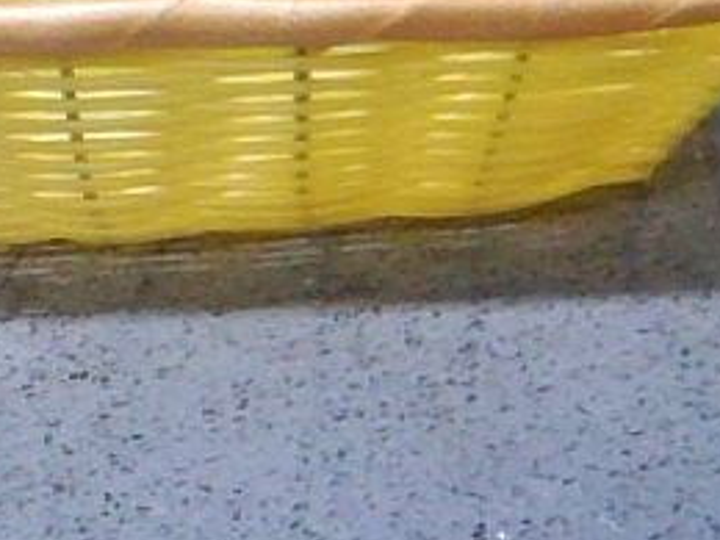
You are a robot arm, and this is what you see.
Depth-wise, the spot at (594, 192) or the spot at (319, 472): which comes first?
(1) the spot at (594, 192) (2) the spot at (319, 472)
(2)
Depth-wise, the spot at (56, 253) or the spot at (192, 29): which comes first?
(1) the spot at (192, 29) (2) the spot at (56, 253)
(1)
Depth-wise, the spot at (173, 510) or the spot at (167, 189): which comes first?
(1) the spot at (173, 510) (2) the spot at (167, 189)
(1)
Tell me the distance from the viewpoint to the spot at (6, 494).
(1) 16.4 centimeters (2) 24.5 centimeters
(2)
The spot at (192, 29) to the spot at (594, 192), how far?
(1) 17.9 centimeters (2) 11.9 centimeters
(2)
